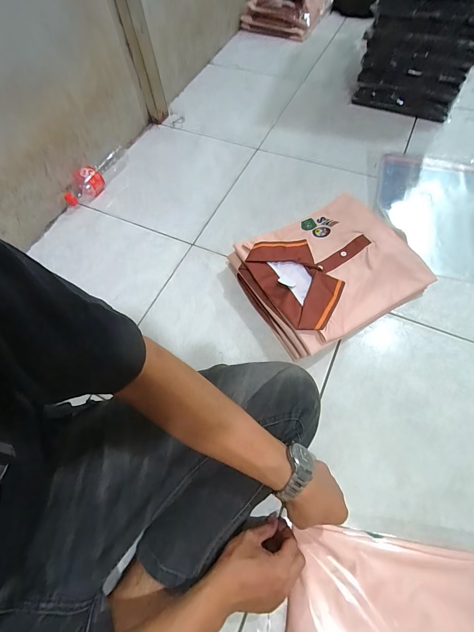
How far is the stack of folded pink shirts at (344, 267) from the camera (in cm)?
60.1
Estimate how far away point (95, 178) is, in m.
0.757
